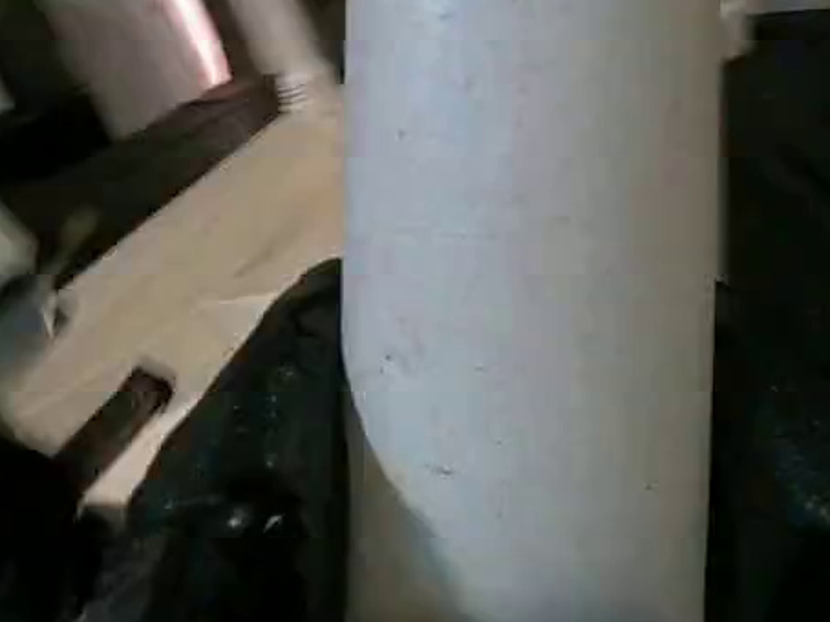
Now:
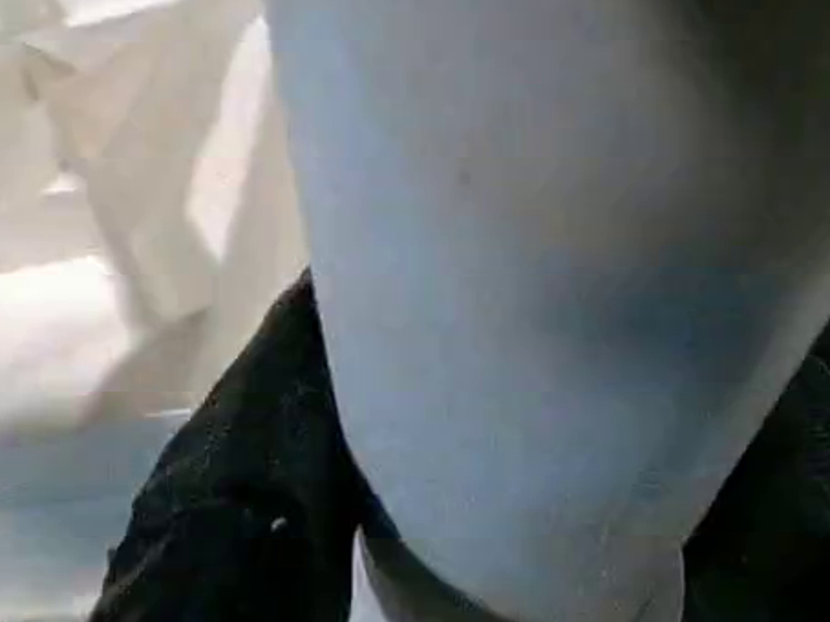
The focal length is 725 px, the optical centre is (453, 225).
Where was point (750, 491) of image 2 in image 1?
on the gripper
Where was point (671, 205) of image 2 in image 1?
out of view
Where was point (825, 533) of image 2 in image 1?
on the gripper
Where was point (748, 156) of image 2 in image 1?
out of view
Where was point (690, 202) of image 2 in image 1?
out of view
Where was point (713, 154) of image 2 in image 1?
out of view
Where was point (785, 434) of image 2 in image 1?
on the gripper
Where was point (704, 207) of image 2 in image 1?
out of view
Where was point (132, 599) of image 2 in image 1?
on the gripper
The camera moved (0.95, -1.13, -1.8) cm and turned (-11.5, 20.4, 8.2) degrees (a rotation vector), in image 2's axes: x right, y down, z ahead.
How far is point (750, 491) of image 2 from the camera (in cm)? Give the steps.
Same point in image 1: it moves with the camera, so can't triangulate
Depth ≈ 7.4 cm
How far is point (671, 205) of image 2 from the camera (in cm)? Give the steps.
Same point in image 1: out of view, so can't triangulate
Depth ≈ 4.6 cm
